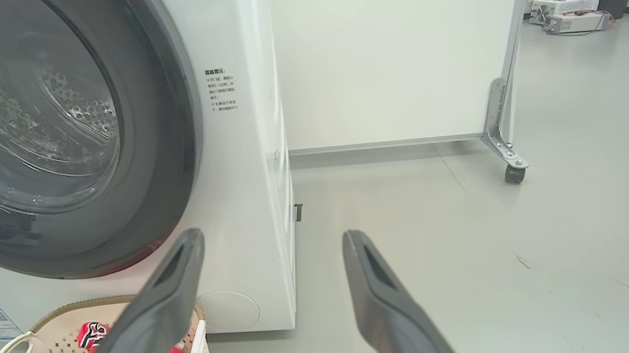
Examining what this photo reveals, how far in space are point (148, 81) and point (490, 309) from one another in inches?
24.00

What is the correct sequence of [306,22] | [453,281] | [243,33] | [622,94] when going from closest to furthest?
[243,33], [453,281], [306,22], [622,94]

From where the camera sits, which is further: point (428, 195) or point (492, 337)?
point (428, 195)

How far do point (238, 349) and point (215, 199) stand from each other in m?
0.286

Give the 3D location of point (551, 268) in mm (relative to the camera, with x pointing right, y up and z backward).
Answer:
(425, -169, -680)

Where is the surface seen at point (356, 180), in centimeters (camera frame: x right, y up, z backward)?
(11.2, -1.4, -102.5)

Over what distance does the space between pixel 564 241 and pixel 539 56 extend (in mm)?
1488

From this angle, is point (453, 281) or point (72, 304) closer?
point (72, 304)

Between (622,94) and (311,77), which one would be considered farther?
(622,94)

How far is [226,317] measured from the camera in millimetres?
520

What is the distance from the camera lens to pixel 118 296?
0.473 metres

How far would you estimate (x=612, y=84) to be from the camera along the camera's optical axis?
1488mm

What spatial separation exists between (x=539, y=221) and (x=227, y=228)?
0.683m

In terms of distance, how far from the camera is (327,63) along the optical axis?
3.109 feet

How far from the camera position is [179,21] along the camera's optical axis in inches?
13.63

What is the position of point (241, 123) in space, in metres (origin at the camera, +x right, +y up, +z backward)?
(-0.080, 0.057, -0.391)

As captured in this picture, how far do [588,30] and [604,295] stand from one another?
2172mm

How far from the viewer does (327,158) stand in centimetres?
117.2

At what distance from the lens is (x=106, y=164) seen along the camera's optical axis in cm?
41.5

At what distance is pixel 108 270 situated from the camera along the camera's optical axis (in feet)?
1.388

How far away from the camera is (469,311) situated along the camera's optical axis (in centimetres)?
60.2

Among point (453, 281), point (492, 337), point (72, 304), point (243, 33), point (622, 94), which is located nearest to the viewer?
point (243, 33)

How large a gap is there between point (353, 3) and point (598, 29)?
205.3cm
